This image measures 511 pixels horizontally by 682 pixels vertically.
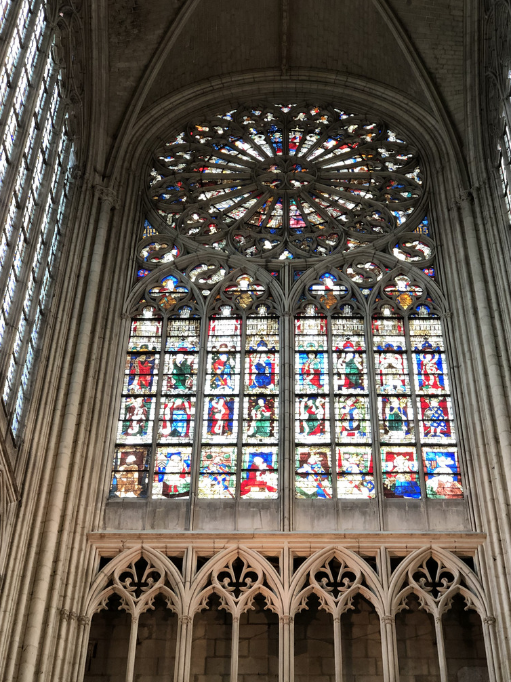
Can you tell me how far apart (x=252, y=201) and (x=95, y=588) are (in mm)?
8794

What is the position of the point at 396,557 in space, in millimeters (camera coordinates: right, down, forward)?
(1846, 2828, 14762)

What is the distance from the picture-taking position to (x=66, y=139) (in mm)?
18476

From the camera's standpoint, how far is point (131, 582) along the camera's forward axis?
14.7 meters

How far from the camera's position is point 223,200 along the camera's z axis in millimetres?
20810

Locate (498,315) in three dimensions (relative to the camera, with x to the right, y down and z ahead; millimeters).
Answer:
(3607, -378, 16830)

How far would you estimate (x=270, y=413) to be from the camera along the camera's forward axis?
54.9 ft

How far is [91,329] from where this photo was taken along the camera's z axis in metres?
17.2

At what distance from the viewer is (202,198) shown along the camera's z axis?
20.9 metres

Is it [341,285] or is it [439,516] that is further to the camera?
[341,285]

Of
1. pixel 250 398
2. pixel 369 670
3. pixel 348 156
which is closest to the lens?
pixel 369 670

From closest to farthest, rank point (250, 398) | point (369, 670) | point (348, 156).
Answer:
point (369, 670)
point (250, 398)
point (348, 156)

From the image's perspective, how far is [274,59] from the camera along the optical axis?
22487 mm

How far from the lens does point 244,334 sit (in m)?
17.9

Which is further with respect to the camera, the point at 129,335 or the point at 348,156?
the point at 348,156

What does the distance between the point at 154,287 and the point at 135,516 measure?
15.5 feet

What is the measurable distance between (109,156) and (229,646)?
956 cm

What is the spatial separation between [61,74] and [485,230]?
7.15 meters

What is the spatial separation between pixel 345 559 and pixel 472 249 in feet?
19.6

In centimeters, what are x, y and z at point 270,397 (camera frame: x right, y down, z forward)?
(23, 84, 1692)

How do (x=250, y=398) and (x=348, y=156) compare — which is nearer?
(x=250, y=398)

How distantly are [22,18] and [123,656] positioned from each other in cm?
835

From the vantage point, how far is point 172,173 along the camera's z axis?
21151mm
